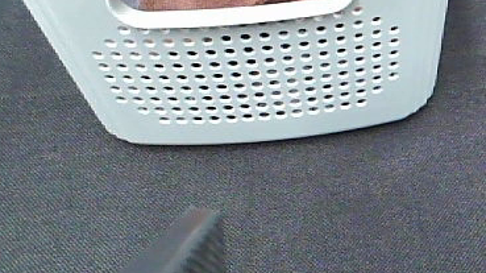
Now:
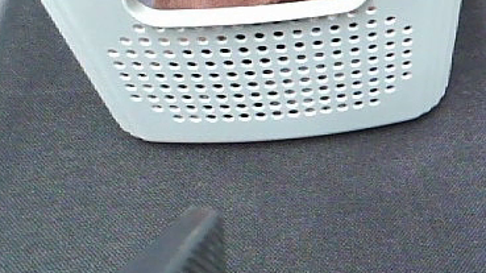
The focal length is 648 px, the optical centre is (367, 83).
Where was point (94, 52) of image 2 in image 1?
[78, 54]
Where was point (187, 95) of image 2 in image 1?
[173, 97]
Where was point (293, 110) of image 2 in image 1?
[280, 111]
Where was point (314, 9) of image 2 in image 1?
[300, 10]
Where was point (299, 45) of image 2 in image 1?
[285, 46]
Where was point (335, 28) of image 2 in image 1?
[321, 29]
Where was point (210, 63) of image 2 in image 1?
[195, 65]
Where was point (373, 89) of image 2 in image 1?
[360, 89]
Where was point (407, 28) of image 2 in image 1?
[394, 28]
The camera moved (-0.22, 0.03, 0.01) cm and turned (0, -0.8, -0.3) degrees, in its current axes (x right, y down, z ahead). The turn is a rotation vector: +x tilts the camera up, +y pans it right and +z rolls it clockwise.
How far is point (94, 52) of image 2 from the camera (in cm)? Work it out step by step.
Same point in image 1: (78, 54)
Lens distortion: small
With the camera's turn undone = (78, 54) rotated by (0, 0.8, 0.3) degrees = (89, 53)
Disparity in x = 89 − 94 = -5 px, too small to triangulate
Estimated depth ≈ 35.4 cm
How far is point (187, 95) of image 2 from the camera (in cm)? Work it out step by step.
Same point in image 1: (173, 97)
Lens distortion: small
With the camera's turn undone = (173, 97) rotated by (0, 0.8, 0.3) degrees = (183, 96)
Disparity in x = 183 − 187 = -4 px, too small to triangulate
Estimated depth ≈ 38.7 cm
